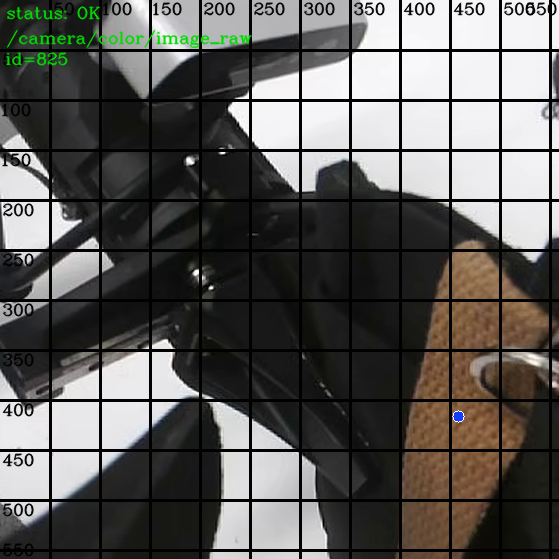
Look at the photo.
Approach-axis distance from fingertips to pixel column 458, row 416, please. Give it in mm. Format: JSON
{"estimate_mm": 30}
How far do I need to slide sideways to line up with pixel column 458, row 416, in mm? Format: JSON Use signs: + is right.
{"right_mm": 19}
